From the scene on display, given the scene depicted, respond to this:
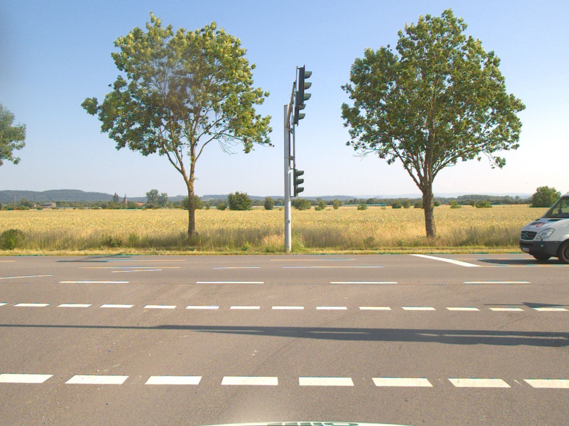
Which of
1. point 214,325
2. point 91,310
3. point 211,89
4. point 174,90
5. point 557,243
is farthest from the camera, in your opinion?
point 211,89

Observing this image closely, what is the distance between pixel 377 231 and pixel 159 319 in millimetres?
30368

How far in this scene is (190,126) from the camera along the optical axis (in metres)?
33.1

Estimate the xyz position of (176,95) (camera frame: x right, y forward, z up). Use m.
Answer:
(-6.21, 32.87, 6.44)

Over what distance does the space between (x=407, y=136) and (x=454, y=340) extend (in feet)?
105

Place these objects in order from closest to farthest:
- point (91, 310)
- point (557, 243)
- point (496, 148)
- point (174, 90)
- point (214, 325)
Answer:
point (214, 325), point (91, 310), point (557, 243), point (496, 148), point (174, 90)

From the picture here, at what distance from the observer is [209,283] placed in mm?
12450

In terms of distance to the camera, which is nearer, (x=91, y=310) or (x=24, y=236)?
(x=91, y=310)

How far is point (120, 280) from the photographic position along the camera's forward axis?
13.0 meters

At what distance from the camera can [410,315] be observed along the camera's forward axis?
8.47m

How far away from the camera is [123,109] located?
33744 millimetres

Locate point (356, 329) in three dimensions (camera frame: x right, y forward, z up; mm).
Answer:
(947, 7520, -1454)

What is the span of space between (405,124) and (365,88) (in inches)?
124

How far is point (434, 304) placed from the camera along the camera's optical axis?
31.9 ft

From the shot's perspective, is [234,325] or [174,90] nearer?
[234,325]

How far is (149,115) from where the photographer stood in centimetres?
3626

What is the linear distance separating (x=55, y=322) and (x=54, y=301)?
6.71 feet

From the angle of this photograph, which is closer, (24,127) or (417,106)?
(417,106)

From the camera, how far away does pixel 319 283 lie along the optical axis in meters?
12.6

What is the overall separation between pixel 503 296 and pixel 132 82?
81.3 ft

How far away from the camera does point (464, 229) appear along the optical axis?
38831 mm

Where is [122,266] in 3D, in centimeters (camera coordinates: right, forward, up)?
(-499, 1768, -156)

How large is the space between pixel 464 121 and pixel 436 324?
25.3 meters
